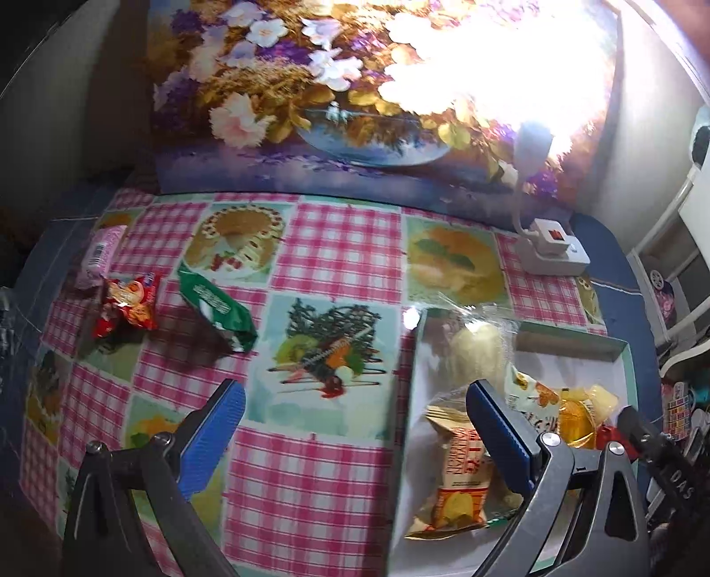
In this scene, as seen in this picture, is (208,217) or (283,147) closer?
(283,147)

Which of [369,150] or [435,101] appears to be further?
[369,150]

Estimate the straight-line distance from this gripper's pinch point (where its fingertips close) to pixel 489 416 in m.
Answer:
0.07

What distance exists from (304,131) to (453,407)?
0.30 meters

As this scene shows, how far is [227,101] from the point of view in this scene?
0.743ft

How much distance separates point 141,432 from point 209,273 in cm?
17.6

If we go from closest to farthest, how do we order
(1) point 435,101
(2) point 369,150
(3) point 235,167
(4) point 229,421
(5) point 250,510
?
(4) point 229,421
(5) point 250,510
(1) point 435,101
(2) point 369,150
(3) point 235,167

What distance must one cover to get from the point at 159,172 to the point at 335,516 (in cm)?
46.8

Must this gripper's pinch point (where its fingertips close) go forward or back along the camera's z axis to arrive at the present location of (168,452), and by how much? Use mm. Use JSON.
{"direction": "back", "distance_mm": 72}

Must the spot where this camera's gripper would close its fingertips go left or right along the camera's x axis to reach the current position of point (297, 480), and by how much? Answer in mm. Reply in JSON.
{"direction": "left", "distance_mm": 42}

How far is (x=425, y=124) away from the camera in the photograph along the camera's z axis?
0.780ft

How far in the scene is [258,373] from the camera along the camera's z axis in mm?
211

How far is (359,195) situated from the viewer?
1.015ft

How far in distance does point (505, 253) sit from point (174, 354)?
1.242 ft

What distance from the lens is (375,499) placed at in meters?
0.17

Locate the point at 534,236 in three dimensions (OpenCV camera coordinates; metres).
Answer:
(0.204, -0.077, 0.253)

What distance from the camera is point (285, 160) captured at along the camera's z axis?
284 millimetres

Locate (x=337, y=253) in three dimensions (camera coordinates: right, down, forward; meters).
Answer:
(-0.017, -0.053, 0.273)

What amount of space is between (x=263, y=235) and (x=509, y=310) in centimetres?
27.5

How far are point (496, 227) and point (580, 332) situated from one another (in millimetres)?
174

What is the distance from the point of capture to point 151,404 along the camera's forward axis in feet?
0.61

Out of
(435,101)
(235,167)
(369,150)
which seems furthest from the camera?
(235,167)

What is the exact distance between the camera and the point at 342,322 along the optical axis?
237 millimetres

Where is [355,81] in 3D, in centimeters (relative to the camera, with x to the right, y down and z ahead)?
(0.1, -23.0, 21.1)

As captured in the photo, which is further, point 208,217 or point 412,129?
point 208,217

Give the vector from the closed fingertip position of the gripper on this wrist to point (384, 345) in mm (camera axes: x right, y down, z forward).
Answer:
(27, 0, 99)

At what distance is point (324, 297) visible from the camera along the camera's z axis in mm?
248
